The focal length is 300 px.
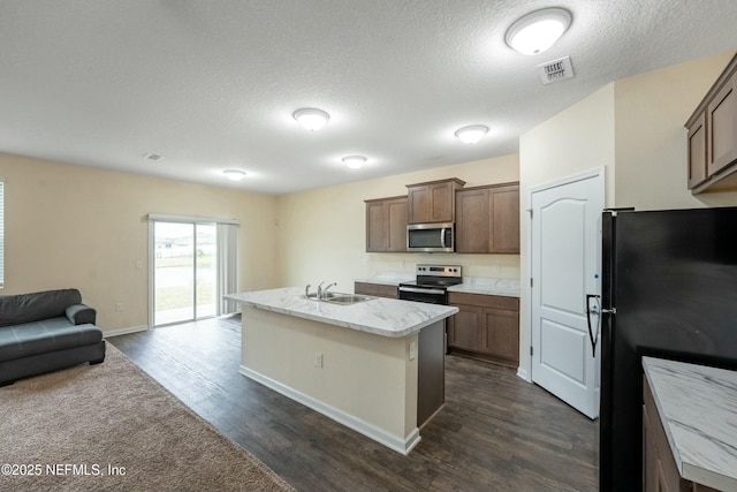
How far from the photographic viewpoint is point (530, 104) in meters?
2.69

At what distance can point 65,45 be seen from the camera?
1.90 m

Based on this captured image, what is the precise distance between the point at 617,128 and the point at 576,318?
1571mm

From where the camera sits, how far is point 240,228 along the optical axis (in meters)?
6.59

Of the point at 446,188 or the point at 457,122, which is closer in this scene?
the point at 457,122

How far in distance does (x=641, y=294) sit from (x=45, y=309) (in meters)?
6.12

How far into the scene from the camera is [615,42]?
6.12 ft

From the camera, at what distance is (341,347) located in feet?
8.21

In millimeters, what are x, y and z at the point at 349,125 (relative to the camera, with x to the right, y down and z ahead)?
(-196, -1245, 3135)

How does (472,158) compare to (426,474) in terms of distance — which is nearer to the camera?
(426,474)

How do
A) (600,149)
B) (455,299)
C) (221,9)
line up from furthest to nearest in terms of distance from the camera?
(455,299), (600,149), (221,9)

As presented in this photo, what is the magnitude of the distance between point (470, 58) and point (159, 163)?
446 centimetres

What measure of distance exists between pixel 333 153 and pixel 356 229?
2018 mm

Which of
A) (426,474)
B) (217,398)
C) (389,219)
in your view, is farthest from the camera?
(389,219)

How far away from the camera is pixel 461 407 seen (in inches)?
107

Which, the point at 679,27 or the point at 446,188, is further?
the point at 446,188

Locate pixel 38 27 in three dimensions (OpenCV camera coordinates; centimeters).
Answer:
(-189, -125, 174)

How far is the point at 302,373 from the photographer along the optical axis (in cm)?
281

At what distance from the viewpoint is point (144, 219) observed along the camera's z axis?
5.21 m

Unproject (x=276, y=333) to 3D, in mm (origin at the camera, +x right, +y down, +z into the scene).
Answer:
(-916, 876, 3045)

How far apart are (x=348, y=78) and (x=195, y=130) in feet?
6.47

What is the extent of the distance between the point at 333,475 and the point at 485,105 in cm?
308

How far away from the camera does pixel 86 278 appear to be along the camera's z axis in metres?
4.64
